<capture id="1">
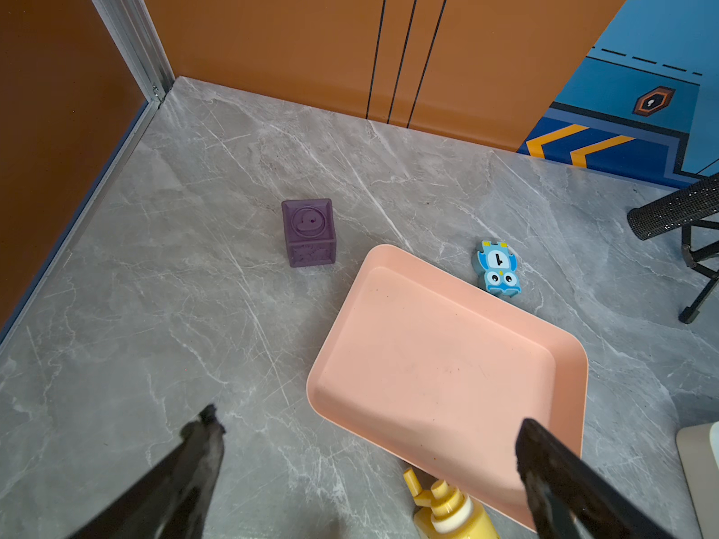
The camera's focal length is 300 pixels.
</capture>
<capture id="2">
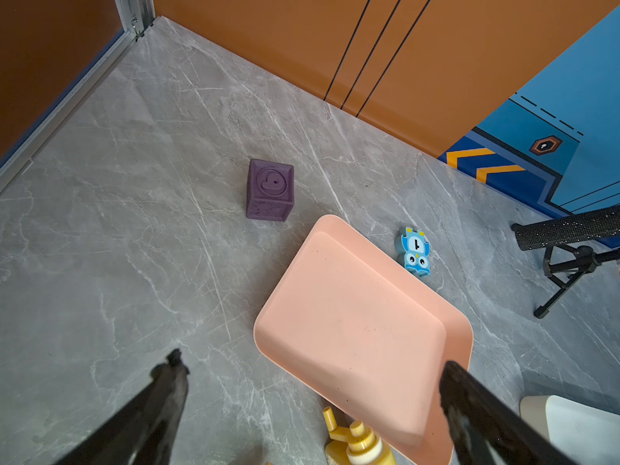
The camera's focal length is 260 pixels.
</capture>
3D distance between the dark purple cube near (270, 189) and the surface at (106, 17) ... 375mm
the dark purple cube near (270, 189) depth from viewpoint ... 322mm
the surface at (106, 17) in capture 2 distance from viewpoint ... 401mm
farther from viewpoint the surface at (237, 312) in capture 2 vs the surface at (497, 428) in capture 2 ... The surface at (237, 312) in capture 2
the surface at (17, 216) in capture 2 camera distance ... 275mm
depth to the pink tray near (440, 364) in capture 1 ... 341mm
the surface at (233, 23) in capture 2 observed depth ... 426mm
